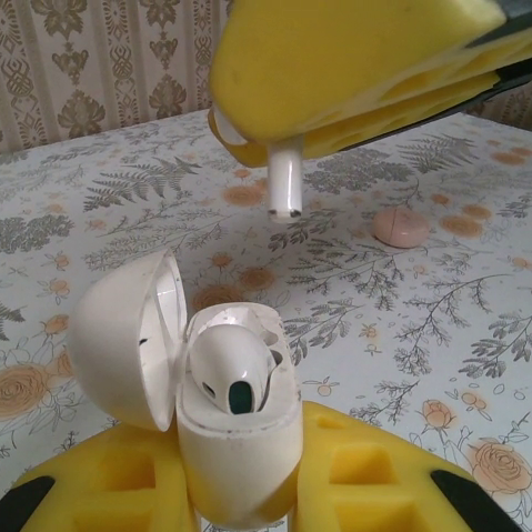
**pick left or right: which way must the lid move to be horizontally centred in the image?
(A) right
(B) left**
A

**left or right: which way does the lid go to reach the earbud?
(A) right
(B) left**
A

